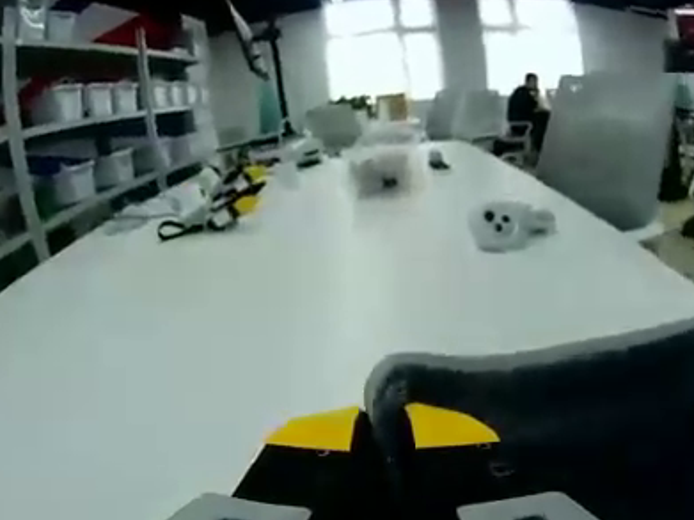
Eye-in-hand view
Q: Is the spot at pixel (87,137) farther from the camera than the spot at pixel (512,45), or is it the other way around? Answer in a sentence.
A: The spot at pixel (512,45) is farther.
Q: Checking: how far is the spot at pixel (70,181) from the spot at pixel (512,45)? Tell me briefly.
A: 19.2 feet or so.
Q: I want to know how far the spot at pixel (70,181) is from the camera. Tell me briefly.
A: 6.7 feet, roughly.
